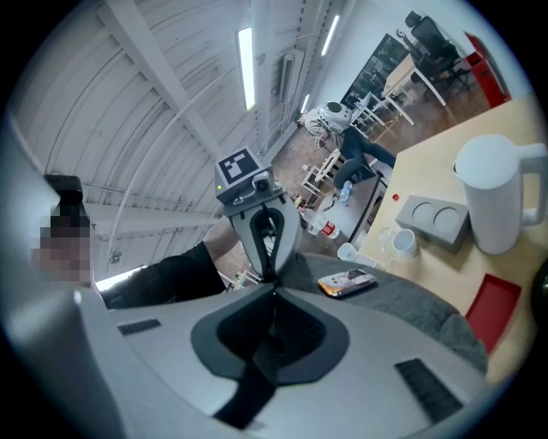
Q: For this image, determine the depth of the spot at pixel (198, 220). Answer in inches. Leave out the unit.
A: 114.7
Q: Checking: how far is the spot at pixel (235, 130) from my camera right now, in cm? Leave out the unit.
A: 264.8
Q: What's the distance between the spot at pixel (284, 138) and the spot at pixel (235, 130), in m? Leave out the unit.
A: 2.137
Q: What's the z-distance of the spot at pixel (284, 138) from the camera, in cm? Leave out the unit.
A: 417.0
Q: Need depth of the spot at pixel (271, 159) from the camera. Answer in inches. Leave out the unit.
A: 165.4
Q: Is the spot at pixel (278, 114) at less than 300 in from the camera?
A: Yep
